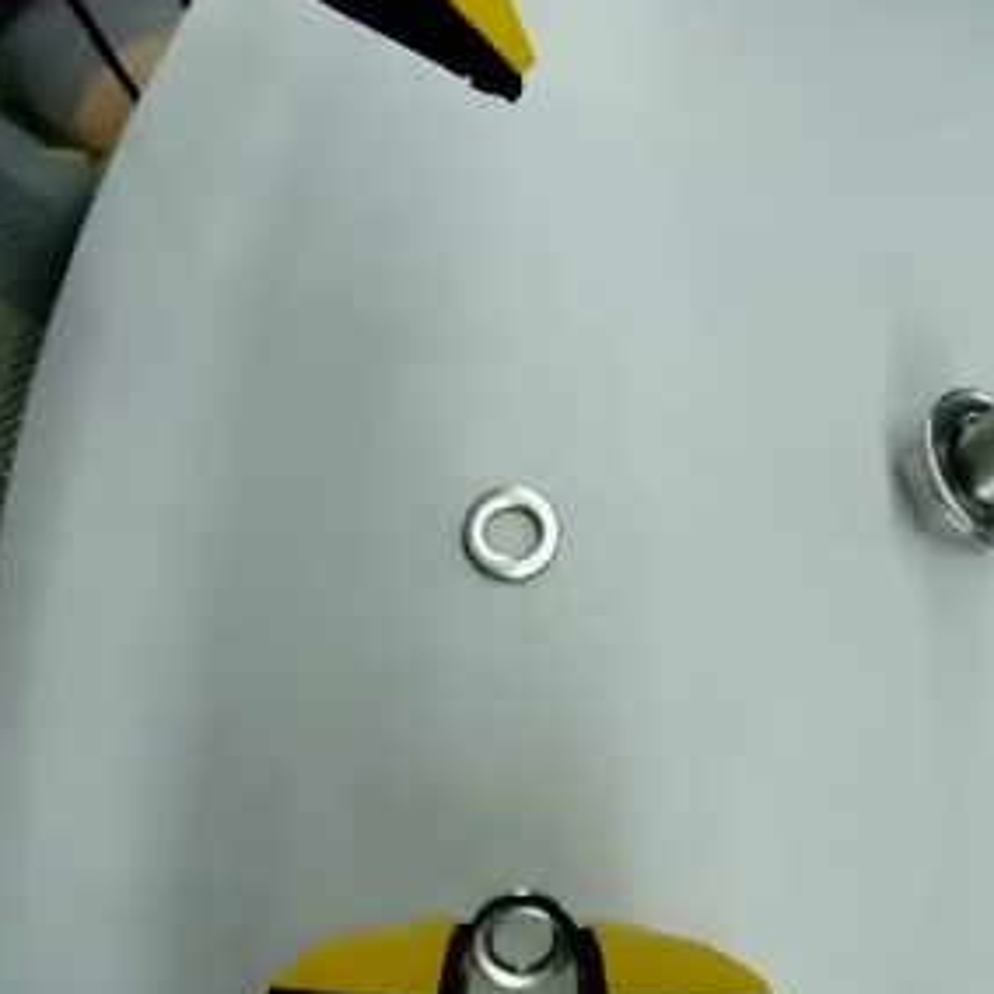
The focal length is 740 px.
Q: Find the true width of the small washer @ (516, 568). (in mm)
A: About 19 mm.
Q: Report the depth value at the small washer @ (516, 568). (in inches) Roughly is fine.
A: About 6 in.
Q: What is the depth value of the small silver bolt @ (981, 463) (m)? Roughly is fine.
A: About 0.13 m.
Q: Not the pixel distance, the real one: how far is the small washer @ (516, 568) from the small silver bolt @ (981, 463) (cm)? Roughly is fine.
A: About 10 cm.
